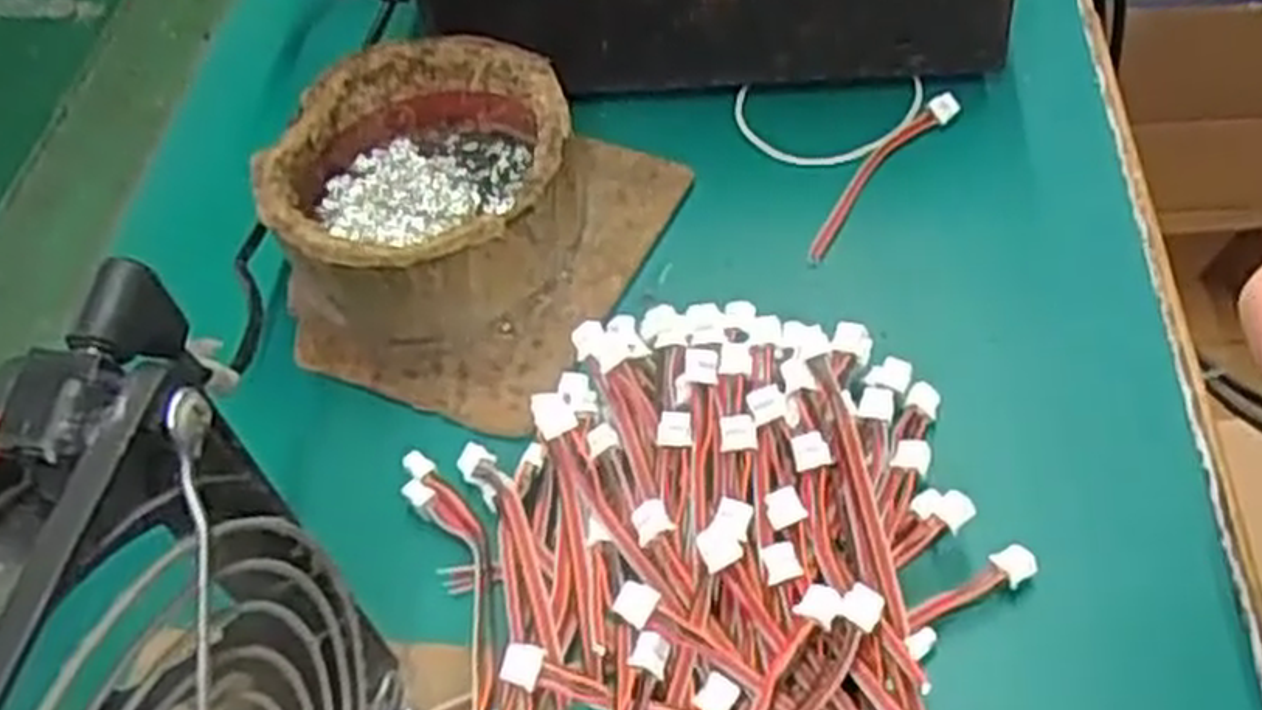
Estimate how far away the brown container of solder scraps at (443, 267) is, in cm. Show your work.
Endpoints: (253, 190), (581, 192)
Physical size ≈ 9.3 cm
Size in pixels = √((581 − 253)² + (192 − 190)²) = 328 px
Focal length ≈ 1160 px
Depth = focal length × physical size / size in pixels = 1160 × 9.3 / 328 = 32.9 cm
